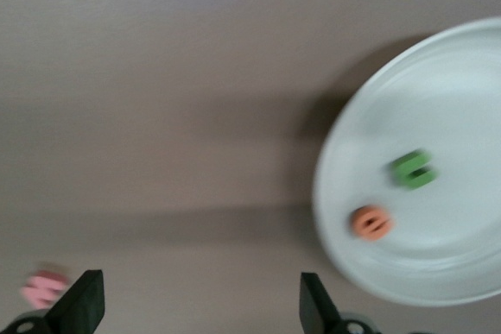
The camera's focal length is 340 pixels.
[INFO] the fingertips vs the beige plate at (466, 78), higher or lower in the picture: Lower.
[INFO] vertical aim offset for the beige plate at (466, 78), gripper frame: Up: 10 cm.
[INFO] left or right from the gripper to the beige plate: Right.
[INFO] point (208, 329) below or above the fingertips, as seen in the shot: Below.
